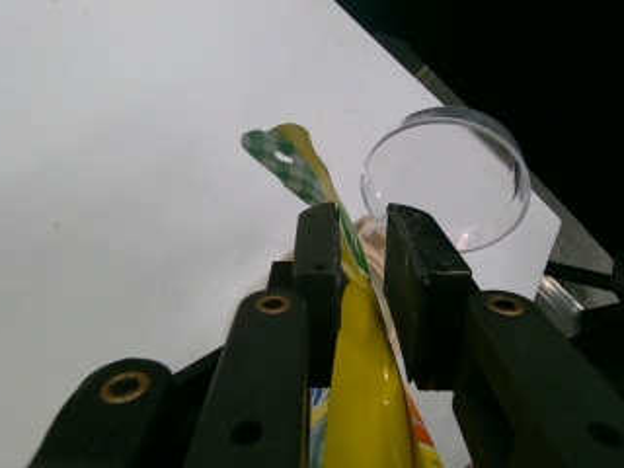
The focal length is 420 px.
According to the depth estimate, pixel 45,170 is 27.3 centimetres from the camera.
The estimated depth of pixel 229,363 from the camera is 6.1 centimetres.
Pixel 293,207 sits 33.9 centimetres from the camera.
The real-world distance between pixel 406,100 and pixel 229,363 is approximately 42.3 centimetres.
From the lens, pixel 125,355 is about 25.9 centimetres away.
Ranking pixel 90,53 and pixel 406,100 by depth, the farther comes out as pixel 406,100.
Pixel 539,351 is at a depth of 6.2 centimetres.
